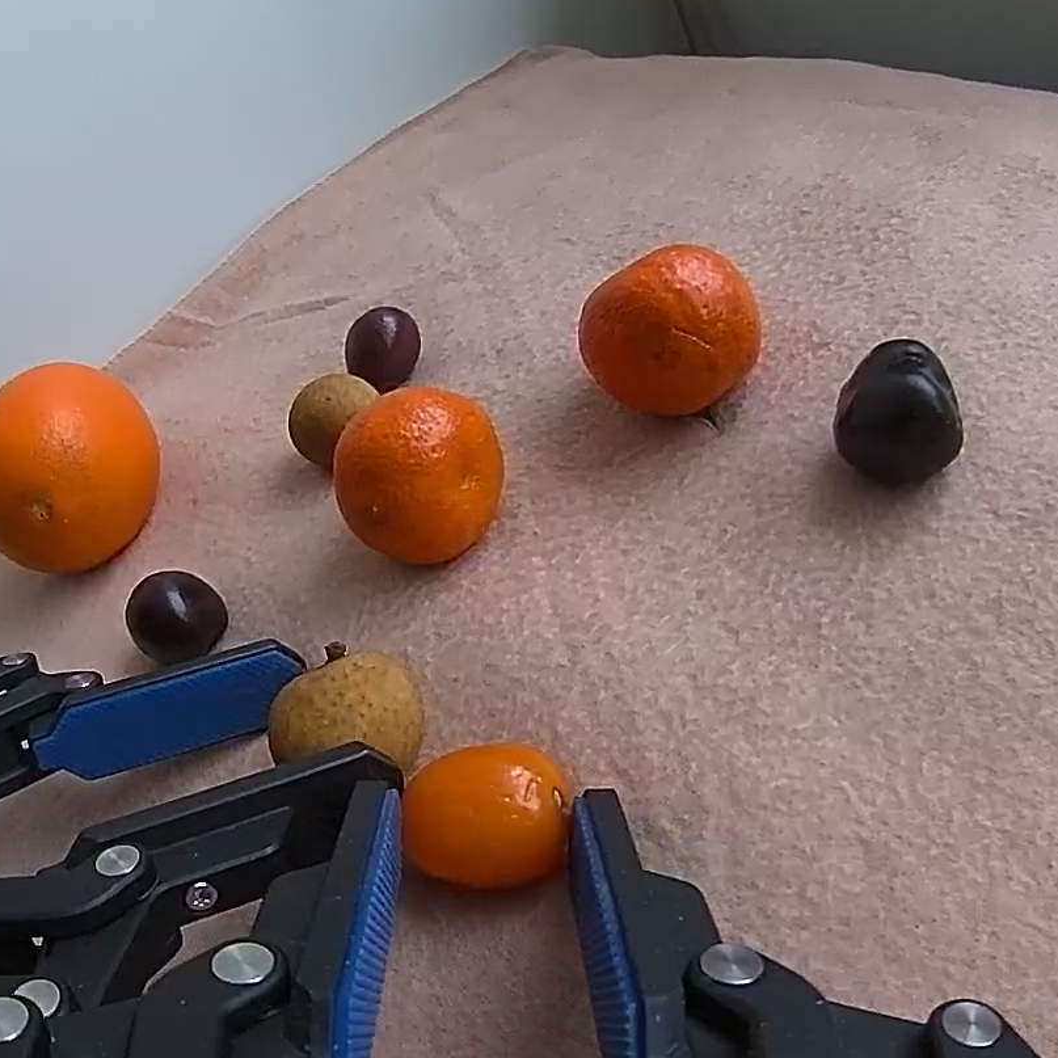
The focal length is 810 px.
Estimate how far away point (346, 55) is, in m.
0.30
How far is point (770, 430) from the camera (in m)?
0.16
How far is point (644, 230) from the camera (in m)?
0.22
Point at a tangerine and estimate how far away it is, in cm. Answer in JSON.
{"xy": [64, 462], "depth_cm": 20.1}
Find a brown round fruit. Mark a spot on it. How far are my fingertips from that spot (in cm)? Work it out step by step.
Where the fingertips would meet: at (481, 829), depth ≈ 12.9 cm
Brown round fruit: at (327, 403), depth ≈ 19.5 cm
Forward = object depth − fingertip depth = 19.5 − 12.9 = 6.6 cm
Right of the fingertips ≈ -3.8 cm
Down from the fingertips ≈ -8.7 cm
Total distance = √(forward² + right² + down²) = √(6.6² + (-3.8)² + (-8.7)²) = 11.6 cm
